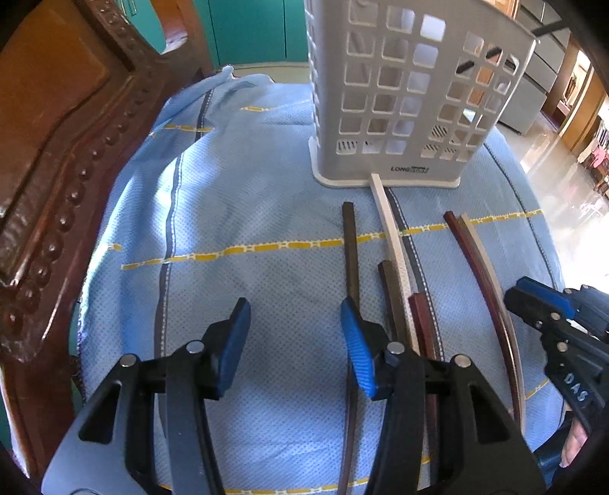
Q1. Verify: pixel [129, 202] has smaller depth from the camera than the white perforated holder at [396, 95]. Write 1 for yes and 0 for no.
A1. 0

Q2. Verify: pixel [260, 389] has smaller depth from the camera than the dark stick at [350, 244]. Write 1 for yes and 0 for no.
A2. 1

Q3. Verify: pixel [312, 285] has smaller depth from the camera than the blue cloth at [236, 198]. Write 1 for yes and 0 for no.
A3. 1

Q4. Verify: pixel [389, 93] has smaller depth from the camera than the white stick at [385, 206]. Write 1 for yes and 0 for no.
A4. 1

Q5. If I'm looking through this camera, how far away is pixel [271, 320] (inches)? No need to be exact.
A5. roughly 5 inches

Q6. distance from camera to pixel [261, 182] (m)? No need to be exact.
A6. roughly 0.17 meters

